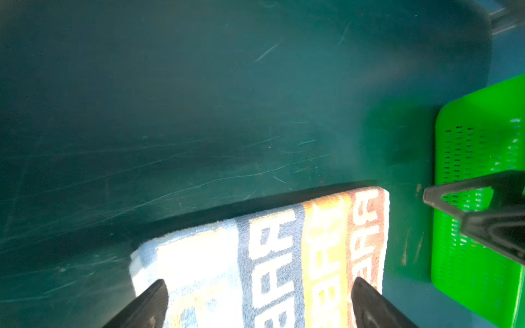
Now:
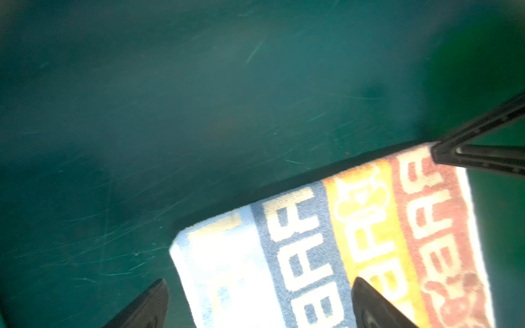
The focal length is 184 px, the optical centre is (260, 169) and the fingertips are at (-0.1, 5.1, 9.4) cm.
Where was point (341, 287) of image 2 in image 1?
[297, 301]
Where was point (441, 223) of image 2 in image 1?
[367, 249]
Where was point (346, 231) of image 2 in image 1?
[310, 252]
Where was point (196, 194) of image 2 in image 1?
[171, 197]
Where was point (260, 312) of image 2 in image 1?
out of view
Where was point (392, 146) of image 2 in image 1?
[351, 183]
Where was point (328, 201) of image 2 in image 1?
[304, 224]
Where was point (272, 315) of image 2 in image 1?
out of view
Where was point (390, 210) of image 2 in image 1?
[342, 236]
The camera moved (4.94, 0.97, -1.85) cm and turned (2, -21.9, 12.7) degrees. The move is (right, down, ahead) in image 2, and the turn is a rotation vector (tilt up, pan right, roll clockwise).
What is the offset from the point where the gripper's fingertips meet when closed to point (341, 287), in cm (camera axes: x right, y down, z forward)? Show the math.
Match in image 1: (297, 301)
Lens distortion: small
With the camera's turn undone = (297, 301) rotated by (-2, 21.9, -12.7) degrees = (422, 318)
Disparity in x = 422 - 341 = 81 px
Pixels from centre = 422 - 260 = 162 px
Depth = (focal length * move right - pixels from centre * move ahead) / disparity = (184 * 4.94 - 162 * (-1.85)) / 81 = (908.96 - (-299.7)) / 81 = 1208.66 / 81 = 14.9 cm
Right of the camera ~ 6.6 cm
Down from the camera ~ 8.9 cm
From the fingertips = (right, down, depth) - fingertips = (6.6, 8.9, 14.9) - (-0.1, 5.1, 9.4) = (6.7, 3.8, 5.5) cm
Would the fingertips close on that exact spot? no
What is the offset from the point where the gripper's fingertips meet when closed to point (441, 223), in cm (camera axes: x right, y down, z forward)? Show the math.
Match in image 1: (367, 249)
Lens distortion: small
With the camera's turn undone = (367, 249) rotated by (-2, 21.9, -12.7) degrees = (527, 247)
Disparity in x = 527 - 441 = 86 px
Pixels from centre = 527 - 260 = 267 px
Depth = (focal length * move right - pixels from centre * move ahead) / disparity = (184 * 4.94 - 267 * (-1.85)) / 86 = (908.96 - (-493.95)) / 86 = 1402.91 / 86 = 16.3 cm
Right of the camera ~ 16.1 cm
Down from the camera ~ 4.5 cm
From the fingertips = (right, down, depth) - fingertips = (16.1, 4.5, 16.3) - (-0.1, 5.1, 9.4) = (16.2, -0.6, 6.9) cm
Would the fingertips close on that exact spot? no
